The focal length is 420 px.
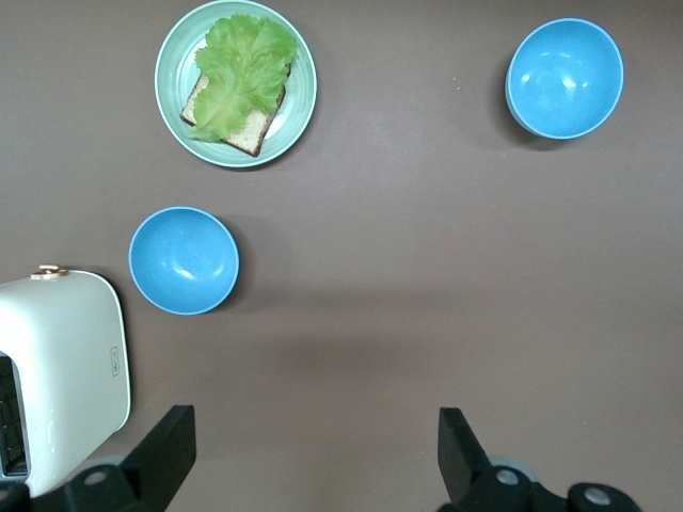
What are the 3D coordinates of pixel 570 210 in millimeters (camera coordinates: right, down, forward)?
(300, -67, 547)

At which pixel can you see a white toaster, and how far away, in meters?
[64,373], 0.442 meters

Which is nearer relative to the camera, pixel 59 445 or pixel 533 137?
pixel 59 445

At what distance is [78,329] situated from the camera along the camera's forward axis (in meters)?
0.47

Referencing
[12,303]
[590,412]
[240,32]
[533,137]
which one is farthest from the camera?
[590,412]

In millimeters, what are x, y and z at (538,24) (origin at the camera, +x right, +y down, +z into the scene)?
(244, -298, 516)

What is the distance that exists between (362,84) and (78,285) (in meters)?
0.43

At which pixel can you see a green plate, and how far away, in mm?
[167, 64], 506 mm

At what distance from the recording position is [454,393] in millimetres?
582

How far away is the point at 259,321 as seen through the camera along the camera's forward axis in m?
0.57

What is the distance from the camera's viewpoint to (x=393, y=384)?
58.0 cm

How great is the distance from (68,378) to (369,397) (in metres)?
0.37

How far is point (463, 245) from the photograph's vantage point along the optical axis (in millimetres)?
554

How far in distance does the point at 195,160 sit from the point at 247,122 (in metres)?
0.09

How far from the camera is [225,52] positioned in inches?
19.60

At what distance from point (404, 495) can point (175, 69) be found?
66.2 cm

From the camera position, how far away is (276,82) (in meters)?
0.49

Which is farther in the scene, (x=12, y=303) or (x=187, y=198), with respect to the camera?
(x=187, y=198)

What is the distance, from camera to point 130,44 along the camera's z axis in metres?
0.52
